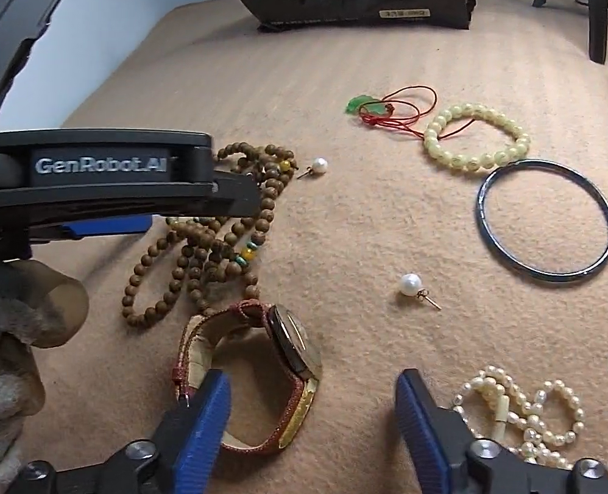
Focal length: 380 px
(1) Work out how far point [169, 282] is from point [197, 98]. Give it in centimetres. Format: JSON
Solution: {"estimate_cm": 19.6}
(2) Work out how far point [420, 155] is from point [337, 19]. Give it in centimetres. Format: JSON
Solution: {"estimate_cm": 22.1}
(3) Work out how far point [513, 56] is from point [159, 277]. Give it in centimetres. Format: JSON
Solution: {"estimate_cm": 28.7}
